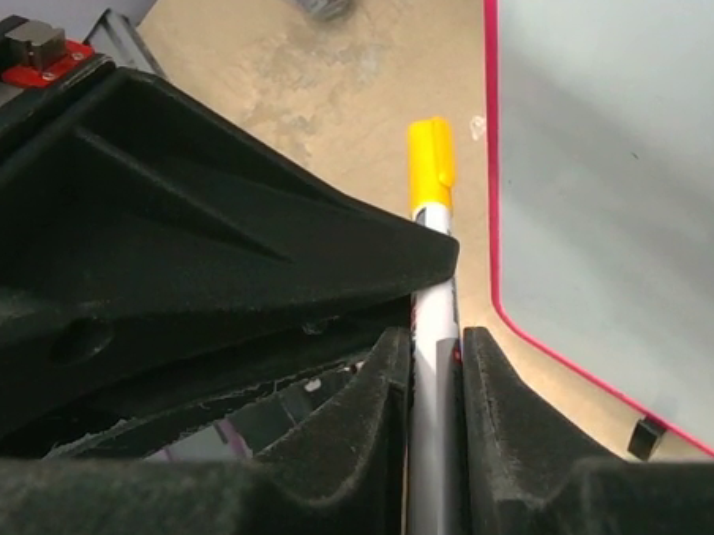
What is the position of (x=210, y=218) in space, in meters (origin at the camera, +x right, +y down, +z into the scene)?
(-0.027, -0.009, 0.136)

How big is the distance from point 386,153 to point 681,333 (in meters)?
0.271

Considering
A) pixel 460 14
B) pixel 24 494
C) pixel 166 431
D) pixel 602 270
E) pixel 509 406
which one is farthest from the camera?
pixel 460 14

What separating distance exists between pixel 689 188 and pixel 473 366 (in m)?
0.162

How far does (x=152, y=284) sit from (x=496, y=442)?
70 millimetres

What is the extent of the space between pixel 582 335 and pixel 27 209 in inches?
11.61

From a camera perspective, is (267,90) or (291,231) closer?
(291,231)

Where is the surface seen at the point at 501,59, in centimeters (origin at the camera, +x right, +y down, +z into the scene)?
(5.6, -8.1, 26.0)

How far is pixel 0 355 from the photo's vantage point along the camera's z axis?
0.322 ft

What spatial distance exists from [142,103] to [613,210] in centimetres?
19.4

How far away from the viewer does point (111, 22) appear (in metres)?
0.684

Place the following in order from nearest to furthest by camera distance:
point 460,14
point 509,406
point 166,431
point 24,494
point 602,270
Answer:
point 24,494, point 509,406, point 166,431, point 602,270, point 460,14

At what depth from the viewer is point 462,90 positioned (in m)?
0.474

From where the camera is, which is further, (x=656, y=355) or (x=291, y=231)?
(x=656, y=355)

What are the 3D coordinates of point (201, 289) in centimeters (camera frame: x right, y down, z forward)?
(-2.7, 0.4, 12.5)

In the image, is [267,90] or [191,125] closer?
[191,125]

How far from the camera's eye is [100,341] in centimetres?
11.1

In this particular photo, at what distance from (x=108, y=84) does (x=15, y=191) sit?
0.105ft

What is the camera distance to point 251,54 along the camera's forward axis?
0.589 meters

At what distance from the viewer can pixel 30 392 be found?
0.106 m

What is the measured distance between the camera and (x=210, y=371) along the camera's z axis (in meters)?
0.134

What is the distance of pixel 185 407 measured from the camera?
13.4cm

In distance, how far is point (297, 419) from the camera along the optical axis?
519 mm
